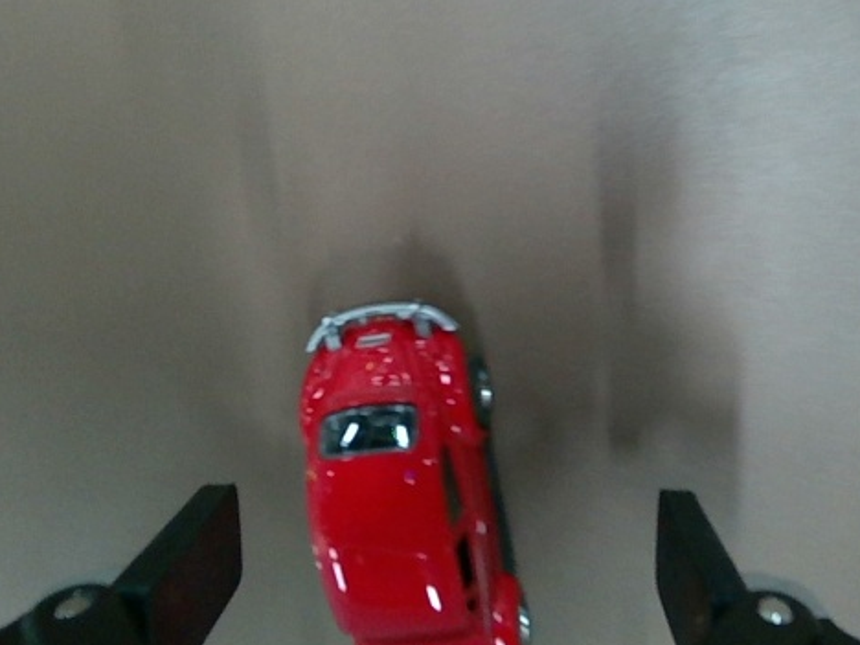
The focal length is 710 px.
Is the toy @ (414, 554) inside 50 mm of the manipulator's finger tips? Yes.
